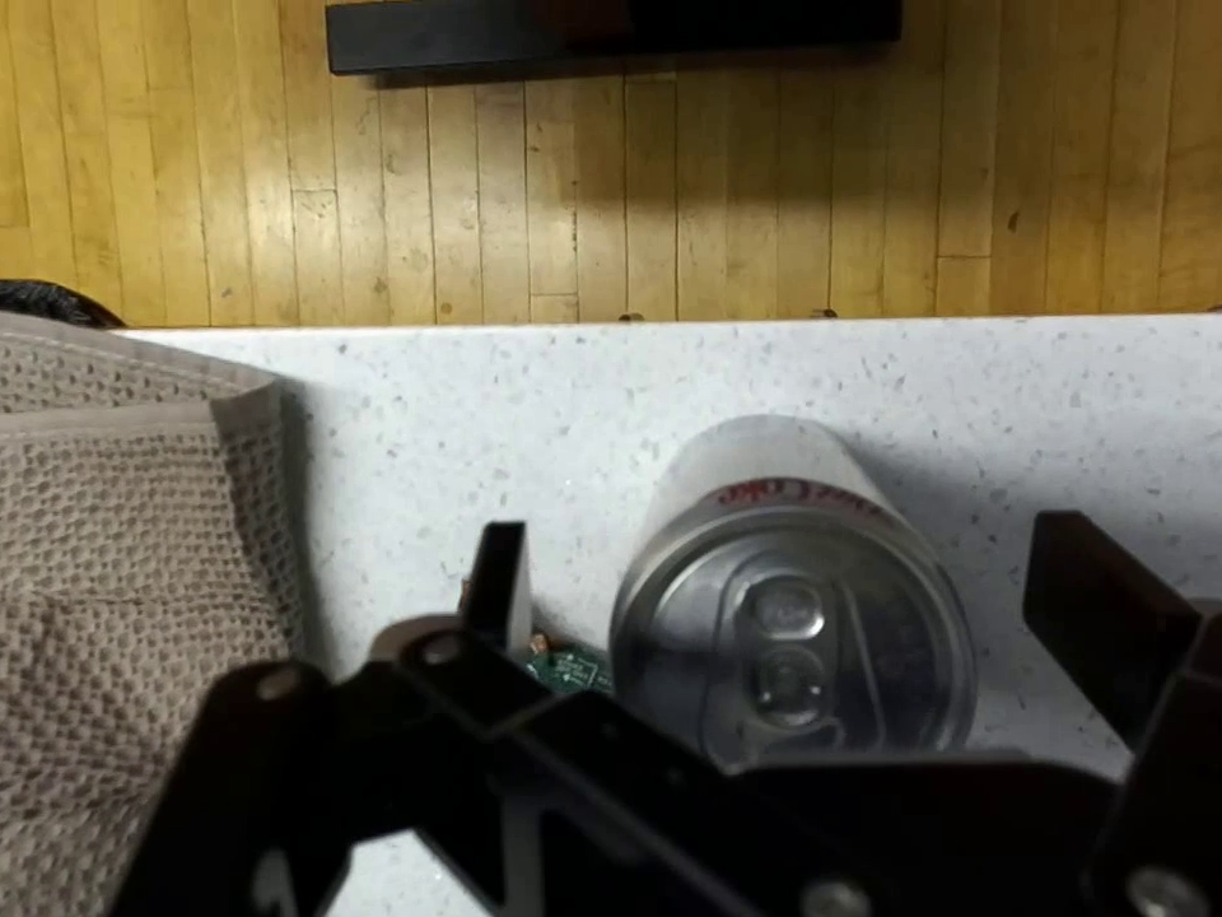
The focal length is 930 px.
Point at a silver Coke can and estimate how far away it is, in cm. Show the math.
Location: (791, 632)
Edge pixels: (616, 604), (943, 573)
Size in pixels = sqrt((943 - 616)^2 + (604 - 573)^2) = 328 px
Actual size: about 5.0 cm
Distance from the camera = focal length * actual size / size in pixels = 930 * 5.0 / 328 = 14.2 cm
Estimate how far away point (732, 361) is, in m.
0.245
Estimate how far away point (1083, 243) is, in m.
1.025
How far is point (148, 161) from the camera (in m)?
1.199
